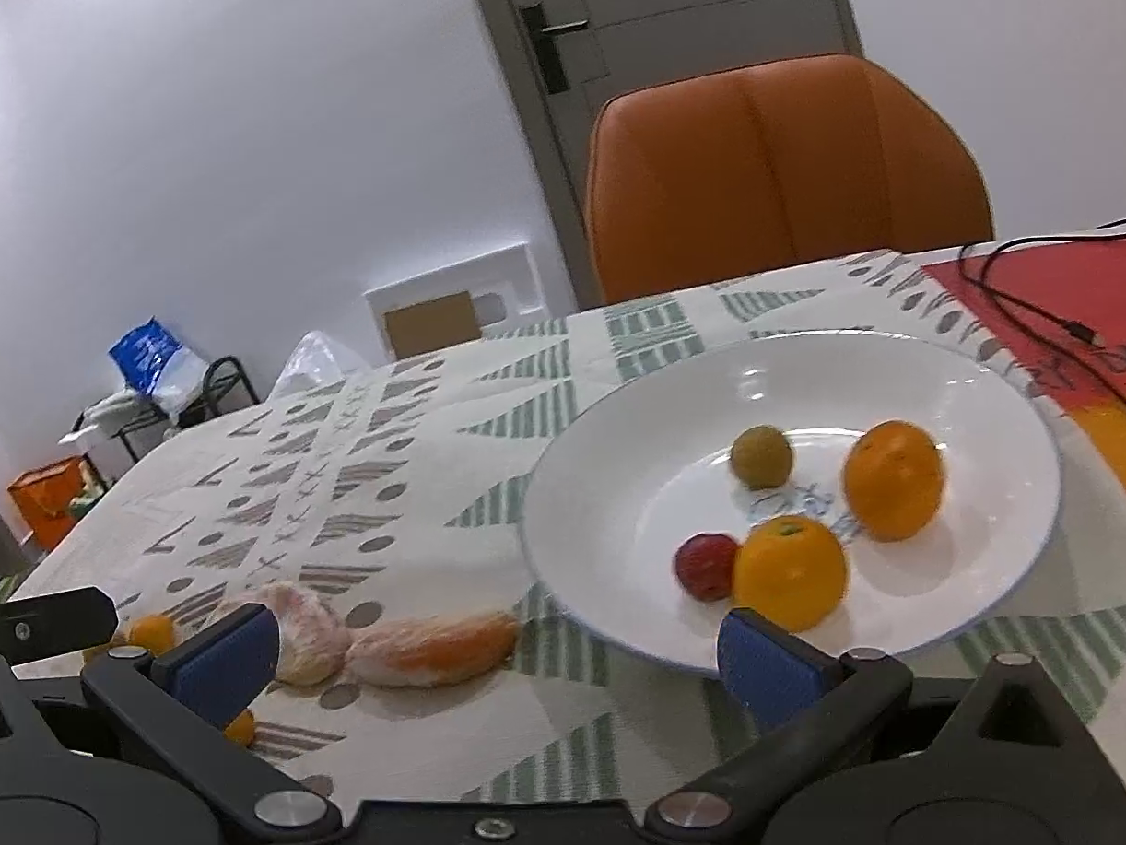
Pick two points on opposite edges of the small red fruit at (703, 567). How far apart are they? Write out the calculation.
Physical size ≈ 2.4 cm
Opposite edges: (697, 600), (710, 533)
Apparent size = sqrt((710 - 697)^2 + (600 - 533)^2) = 68 px
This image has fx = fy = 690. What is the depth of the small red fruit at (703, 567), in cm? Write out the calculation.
Depth = focal length * physical size / apparent size = 690 * 2.4 / 68 = 24.4 cm
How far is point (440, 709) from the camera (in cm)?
23.2
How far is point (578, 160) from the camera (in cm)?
156.3
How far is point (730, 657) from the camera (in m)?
0.116
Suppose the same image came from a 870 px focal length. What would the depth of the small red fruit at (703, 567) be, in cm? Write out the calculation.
Depth = focal length * physical size / apparent size = 870 * 2.4 / 68 = 30.7 cm
